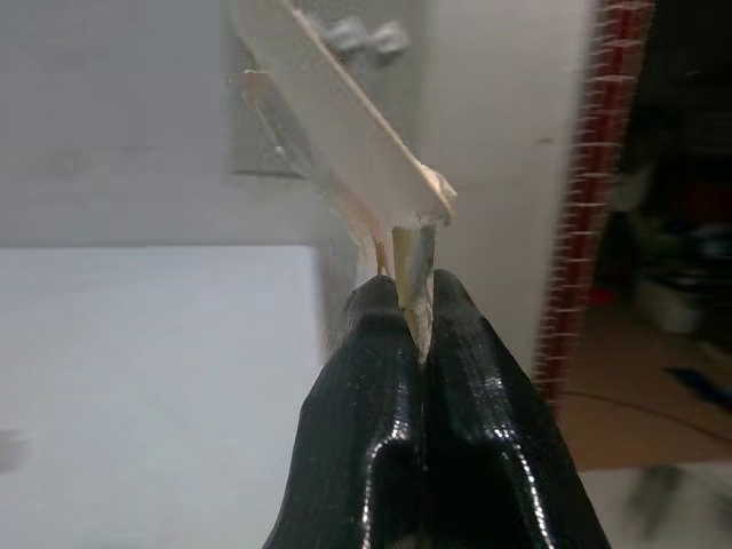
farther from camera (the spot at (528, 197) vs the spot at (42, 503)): The spot at (528, 197).
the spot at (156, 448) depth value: 30.6 centimeters.
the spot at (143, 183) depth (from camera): 81.6 centimeters.
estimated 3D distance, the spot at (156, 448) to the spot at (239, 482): 6.8 centimeters.
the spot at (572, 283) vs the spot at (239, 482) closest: The spot at (239, 482).
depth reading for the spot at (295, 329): 48.2 centimeters.
